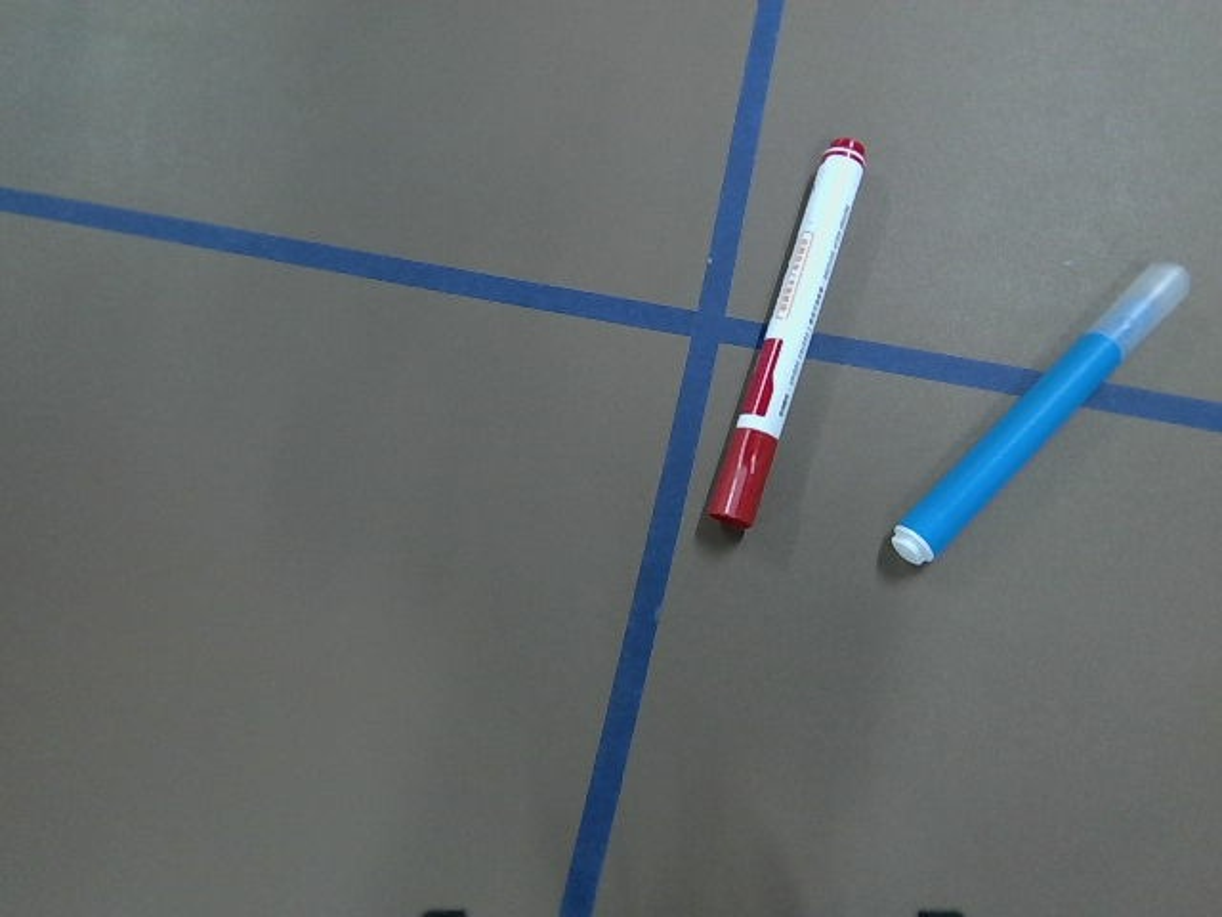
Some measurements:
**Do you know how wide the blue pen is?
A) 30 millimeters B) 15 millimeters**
B

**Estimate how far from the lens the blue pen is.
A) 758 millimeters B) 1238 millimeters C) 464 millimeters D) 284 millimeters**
D

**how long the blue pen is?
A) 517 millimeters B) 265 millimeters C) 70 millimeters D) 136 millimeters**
D

